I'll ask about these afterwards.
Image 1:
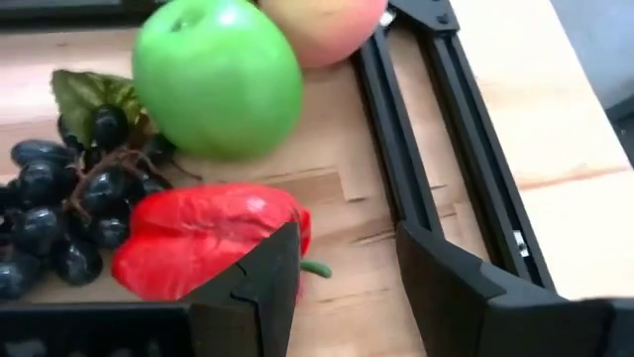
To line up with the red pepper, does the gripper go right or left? Left.
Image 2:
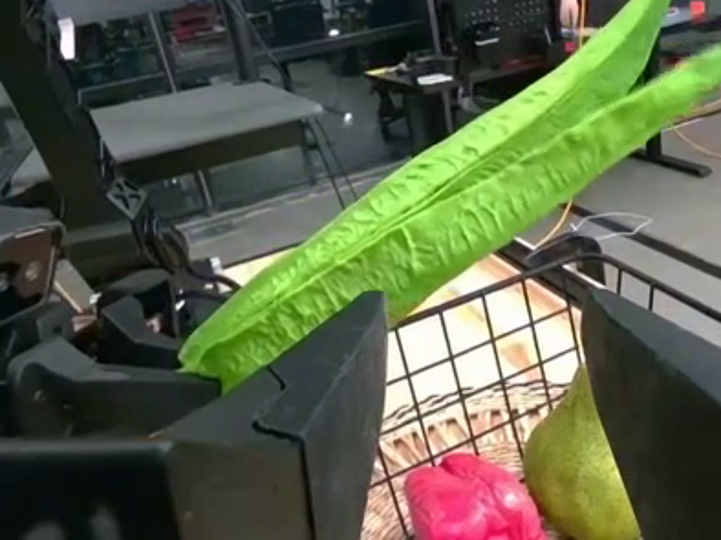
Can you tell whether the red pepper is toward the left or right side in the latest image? Right.
